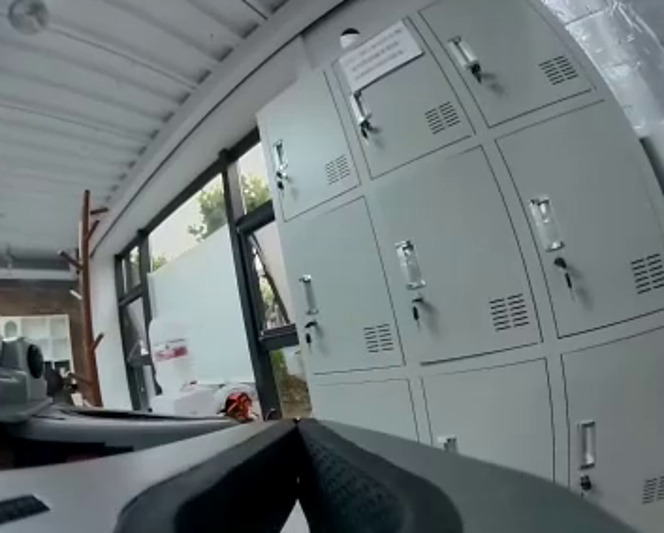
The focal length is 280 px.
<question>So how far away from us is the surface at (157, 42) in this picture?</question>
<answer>About 1.323 meters</answer>
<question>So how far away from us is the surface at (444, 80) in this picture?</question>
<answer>About 0.603 meters</answer>
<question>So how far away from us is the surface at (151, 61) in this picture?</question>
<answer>About 1.431 meters</answer>
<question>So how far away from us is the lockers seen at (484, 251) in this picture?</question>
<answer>About 0.553 meters</answer>
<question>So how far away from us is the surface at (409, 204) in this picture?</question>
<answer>About 0.642 meters</answer>
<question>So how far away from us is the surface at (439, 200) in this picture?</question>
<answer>About 0.608 meters</answer>
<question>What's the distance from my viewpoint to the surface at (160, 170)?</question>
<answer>About 2.175 meters</answer>
